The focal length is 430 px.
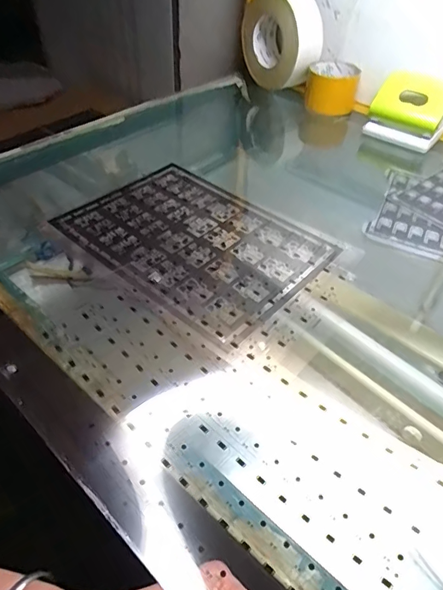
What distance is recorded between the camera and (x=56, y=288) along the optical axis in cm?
62.4

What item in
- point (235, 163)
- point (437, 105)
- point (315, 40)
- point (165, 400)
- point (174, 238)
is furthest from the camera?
point (235, 163)

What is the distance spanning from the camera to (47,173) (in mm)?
607

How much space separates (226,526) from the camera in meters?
0.250

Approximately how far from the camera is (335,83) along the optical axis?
682 mm

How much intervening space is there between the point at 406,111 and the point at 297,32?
206mm

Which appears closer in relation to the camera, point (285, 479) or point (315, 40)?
point (285, 479)

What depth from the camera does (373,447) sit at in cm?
28.4

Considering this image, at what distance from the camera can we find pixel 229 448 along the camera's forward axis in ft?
0.933

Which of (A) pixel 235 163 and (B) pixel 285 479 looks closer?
(B) pixel 285 479

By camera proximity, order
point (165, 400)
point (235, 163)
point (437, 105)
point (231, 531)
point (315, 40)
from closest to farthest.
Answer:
point (231, 531)
point (165, 400)
point (437, 105)
point (315, 40)
point (235, 163)

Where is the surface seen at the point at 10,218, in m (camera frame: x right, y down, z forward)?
(-0.318, -0.115, 0.652)

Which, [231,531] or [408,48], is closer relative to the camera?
[231,531]

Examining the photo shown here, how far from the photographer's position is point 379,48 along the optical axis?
68.8cm

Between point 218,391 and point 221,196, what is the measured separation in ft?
0.878

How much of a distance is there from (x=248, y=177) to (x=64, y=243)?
47.2cm

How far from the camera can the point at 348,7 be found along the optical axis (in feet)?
2.189

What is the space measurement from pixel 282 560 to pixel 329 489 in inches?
1.94

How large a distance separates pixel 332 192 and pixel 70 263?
21.05 inches

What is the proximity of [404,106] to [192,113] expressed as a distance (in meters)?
0.354

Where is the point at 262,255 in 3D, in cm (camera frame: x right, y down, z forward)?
(4.1, -4.0, 43.2)

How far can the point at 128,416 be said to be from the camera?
287mm

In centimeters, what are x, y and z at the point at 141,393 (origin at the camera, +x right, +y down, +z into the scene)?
(-5.6, 6.9, 30.3)
